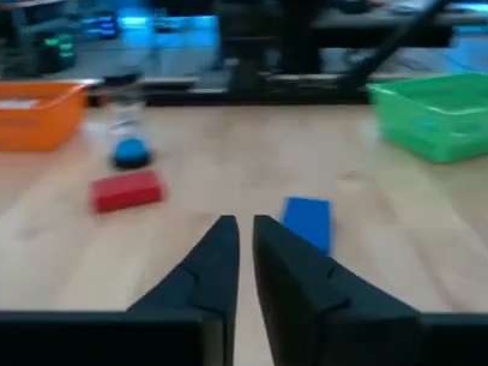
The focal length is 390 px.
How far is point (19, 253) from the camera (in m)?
0.285
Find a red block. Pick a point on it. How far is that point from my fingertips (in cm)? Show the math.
Where the fingertips would meet: at (241, 227), depth ≈ 11.0 cm
Red block: at (124, 191), depth ≈ 33.0 cm
Forward = object depth - fingertip depth = 33.0 - 11.0 = 22.0 cm
Right of the fingertips ≈ -7.9 cm
Down from the fingertips ≈ 0.8 cm
Straight-line distance = √(forward² + right² + down²) = √(22.0² + (-7.9)² + 0.8²) = 23.4 cm
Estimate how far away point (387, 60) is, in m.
0.525
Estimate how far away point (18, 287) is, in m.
0.252
